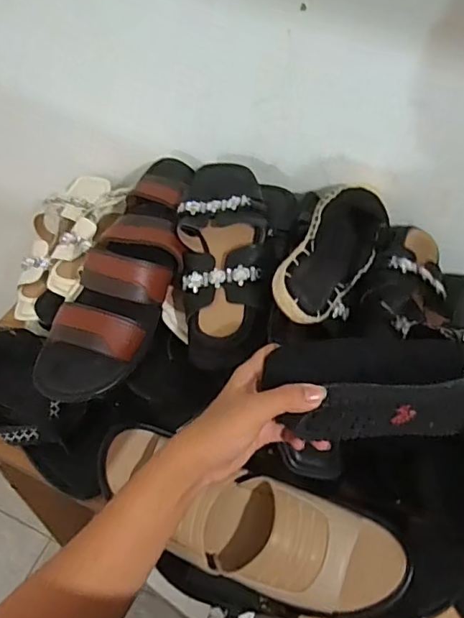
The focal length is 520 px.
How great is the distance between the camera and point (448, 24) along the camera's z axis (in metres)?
0.485

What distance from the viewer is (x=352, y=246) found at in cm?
56.6

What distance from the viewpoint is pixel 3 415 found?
0.646 metres

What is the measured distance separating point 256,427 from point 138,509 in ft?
0.318

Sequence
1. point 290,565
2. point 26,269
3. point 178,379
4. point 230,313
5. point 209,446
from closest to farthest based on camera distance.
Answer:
point 209,446
point 290,565
point 230,313
point 178,379
point 26,269

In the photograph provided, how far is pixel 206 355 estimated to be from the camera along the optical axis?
0.541 m

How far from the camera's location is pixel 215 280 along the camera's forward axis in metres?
0.544

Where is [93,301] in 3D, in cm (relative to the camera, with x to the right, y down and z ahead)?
(-15.7, -0.9, 58.5)

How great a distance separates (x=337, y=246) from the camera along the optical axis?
54.9 centimetres

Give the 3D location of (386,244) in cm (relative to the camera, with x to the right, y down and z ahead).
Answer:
(18.3, -7.6, 61.3)

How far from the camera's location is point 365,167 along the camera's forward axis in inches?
25.11

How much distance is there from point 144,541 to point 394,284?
14.52 inches

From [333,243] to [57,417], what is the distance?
38.3 cm

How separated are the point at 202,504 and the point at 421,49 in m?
0.494

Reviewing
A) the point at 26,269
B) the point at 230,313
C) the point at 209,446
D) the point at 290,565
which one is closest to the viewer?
the point at 209,446

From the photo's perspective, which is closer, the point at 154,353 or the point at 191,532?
the point at 191,532

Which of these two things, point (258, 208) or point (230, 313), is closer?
point (230, 313)

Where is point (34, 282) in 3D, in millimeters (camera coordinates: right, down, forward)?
(-271, -36, 710)

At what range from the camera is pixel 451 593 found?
1.675 ft

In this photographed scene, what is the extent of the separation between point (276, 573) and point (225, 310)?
0.248 meters

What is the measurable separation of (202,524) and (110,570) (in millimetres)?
176

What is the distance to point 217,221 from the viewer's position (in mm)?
597

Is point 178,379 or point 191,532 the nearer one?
point 191,532
